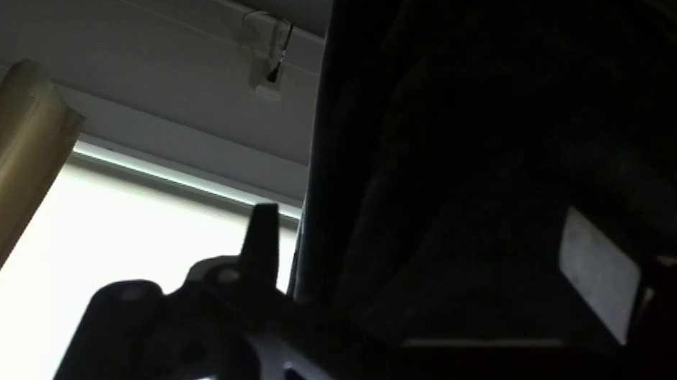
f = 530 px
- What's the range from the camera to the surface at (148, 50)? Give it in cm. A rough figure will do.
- I'd estimate 144cm.
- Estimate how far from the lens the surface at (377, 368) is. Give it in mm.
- I'd say 81mm.
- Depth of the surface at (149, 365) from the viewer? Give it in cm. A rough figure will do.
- Around 10cm.
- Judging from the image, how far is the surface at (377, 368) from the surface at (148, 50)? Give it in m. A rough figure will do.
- Estimated: 1.52m.
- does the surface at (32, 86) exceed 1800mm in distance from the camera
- No.
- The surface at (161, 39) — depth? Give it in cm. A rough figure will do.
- Approximately 148cm.
